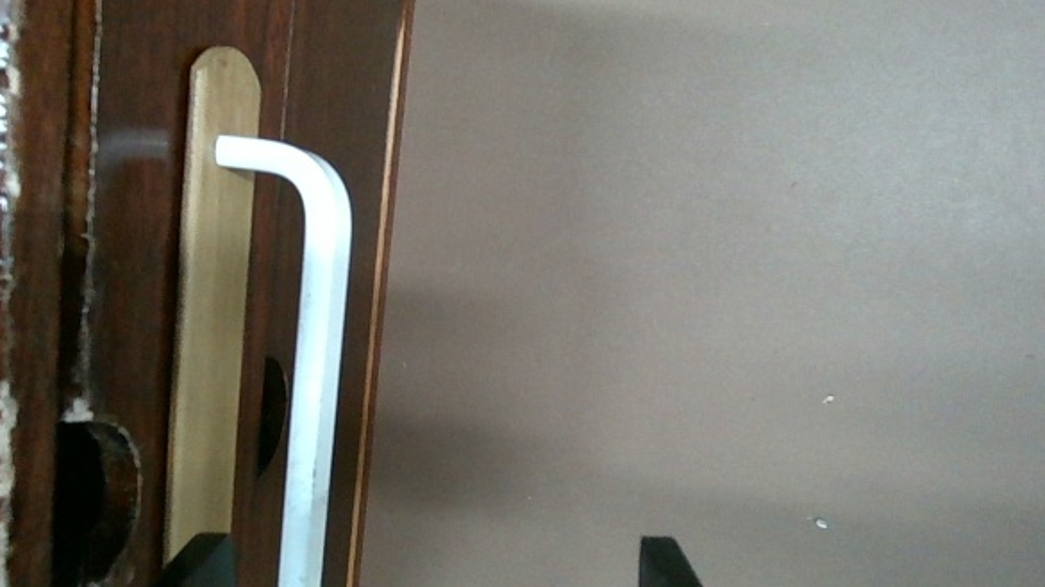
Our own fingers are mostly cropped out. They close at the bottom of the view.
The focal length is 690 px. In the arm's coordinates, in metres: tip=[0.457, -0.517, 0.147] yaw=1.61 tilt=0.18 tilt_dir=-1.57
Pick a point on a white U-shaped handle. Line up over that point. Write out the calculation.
White U-shaped handle: pixel (320, 188)
Where the gripper would land: (518, 418)
Offset right in the image ≈ -0.024 m
Offset up in the image ≈ 0.091 m
Image right, in the arm's axes = (cos(yaw), sin(yaw)) = (cos(1.61), sin(1.61)) = (-0.039, 0.999)
Image up, in the arm's axes = (-sin(yaw), cos(yaw)) = (-0.999, -0.039)
Move = offset right * image right + offset up * image up = -0.024 * (-0.039, 0.999) + 0.091 * (-0.999, -0.039) = (-0.090, -0.028) m
New position = tip + move = (0.457, -0.517) + (-0.090, -0.028) = (0.367, -0.545) m
Length of the move = sqrt((-0.090)^2 + (-0.028)^2) = 0.094 m
Already lined up (within 0.02 m)? 0.094 >= 0.02, so no
